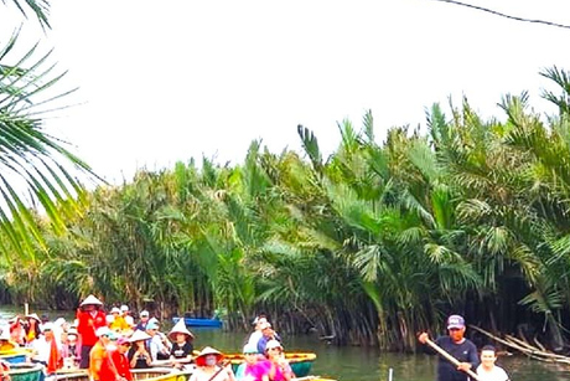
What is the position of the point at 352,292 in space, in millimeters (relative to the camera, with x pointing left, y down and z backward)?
(-1931, 2915, -34627)

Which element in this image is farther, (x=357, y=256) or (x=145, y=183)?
(x=145, y=183)

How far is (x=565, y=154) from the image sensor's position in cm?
2462

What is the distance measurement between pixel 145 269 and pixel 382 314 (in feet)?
69.4

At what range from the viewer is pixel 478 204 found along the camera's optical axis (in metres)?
27.7

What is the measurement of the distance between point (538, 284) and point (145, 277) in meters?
27.8

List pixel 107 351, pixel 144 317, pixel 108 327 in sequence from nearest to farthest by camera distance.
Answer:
pixel 107 351 → pixel 108 327 → pixel 144 317

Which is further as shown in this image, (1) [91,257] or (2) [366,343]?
(1) [91,257]

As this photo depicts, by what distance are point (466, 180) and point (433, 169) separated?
292cm

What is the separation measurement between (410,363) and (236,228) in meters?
12.6

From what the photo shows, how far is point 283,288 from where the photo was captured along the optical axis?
3776 centimetres

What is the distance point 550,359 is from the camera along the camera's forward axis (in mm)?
29169

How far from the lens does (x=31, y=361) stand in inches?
1066

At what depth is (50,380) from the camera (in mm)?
22670

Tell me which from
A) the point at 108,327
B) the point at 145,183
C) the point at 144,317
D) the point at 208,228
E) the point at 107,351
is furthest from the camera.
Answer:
the point at 145,183

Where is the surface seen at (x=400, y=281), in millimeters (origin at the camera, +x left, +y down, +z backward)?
(-3032, 2373, -31749)

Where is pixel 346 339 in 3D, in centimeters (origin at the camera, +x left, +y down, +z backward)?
(-189, 461, -3738)

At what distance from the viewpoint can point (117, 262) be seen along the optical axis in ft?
176

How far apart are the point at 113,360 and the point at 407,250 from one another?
11.0m

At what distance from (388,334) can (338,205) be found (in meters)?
4.53

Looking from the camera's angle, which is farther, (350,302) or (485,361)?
(350,302)

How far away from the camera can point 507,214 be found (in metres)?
27.5

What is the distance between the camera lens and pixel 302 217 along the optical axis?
3416 centimetres
